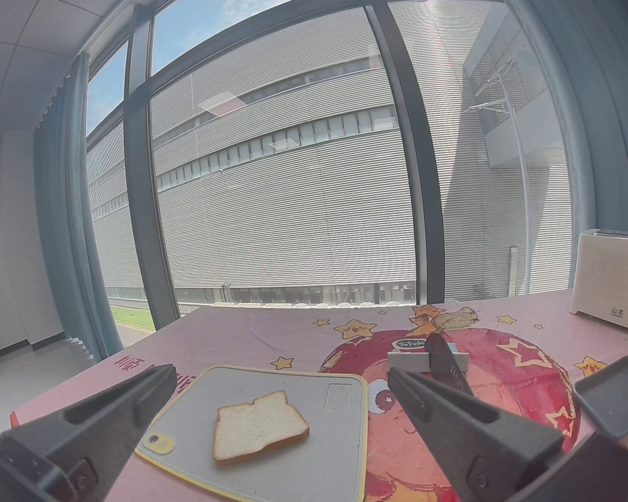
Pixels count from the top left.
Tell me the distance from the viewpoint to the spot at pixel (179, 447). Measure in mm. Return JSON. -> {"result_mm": 154}
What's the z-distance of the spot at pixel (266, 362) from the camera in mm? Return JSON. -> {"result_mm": 305}
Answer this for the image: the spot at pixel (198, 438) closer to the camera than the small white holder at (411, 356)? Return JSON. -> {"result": true}
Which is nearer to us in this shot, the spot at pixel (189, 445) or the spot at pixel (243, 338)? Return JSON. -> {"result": "spot at pixel (189, 445)"}
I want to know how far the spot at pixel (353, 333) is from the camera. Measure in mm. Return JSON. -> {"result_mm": 363}
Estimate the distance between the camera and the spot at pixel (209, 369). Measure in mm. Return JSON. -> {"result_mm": 283}
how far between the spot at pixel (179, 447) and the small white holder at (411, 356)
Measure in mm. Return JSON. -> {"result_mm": 275}
